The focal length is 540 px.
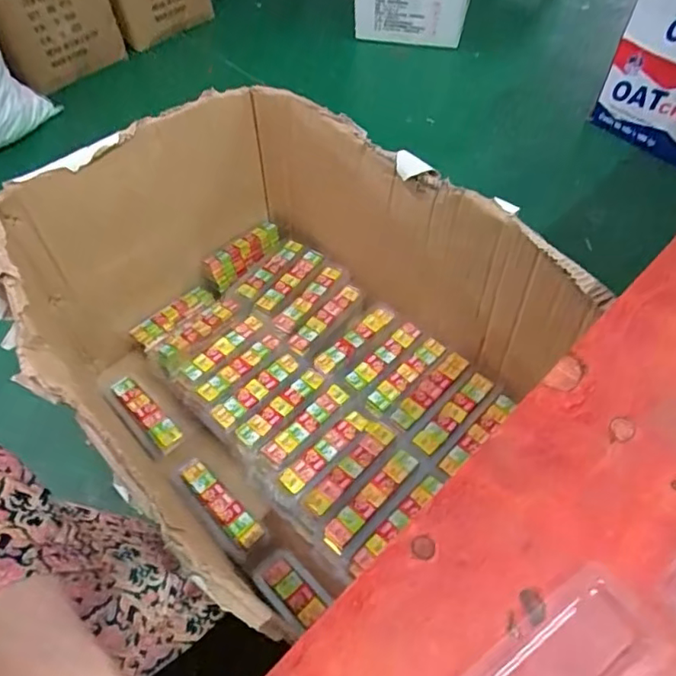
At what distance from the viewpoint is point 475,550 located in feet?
0.920

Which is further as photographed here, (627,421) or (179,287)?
(179,287)

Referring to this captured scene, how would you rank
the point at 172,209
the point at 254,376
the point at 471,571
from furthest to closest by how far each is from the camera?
the point at 172,209 → the point at 254,376 → the point at 471,571

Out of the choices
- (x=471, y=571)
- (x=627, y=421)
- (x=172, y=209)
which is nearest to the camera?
(x=471, y=571)

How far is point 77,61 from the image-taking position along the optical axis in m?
1.777

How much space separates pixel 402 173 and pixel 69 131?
1.665 meters

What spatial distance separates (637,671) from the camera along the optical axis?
0.243 metres

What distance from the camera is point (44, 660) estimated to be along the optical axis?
22.9 centimetres

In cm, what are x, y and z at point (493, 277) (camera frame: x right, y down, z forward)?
(16.7, -6.6, 58.4)

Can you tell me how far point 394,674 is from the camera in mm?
250

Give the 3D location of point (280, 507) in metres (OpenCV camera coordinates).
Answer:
(-0.067, 0.195, 0.634)

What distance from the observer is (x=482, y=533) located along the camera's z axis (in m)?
0.285

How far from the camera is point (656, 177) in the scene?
1.612 metres

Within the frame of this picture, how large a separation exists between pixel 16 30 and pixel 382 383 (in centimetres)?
180.2

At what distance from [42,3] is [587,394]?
2012 millimetres

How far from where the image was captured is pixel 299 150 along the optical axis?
707mm

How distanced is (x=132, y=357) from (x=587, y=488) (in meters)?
0.654

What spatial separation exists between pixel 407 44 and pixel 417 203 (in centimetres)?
181.6

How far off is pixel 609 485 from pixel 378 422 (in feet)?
1.162

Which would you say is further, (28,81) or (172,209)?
(28,81)

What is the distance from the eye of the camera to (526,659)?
0.820ft

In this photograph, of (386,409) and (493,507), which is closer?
(493,507)

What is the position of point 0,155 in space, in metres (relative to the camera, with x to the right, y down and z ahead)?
(-1.064, -0.578, 1.694)
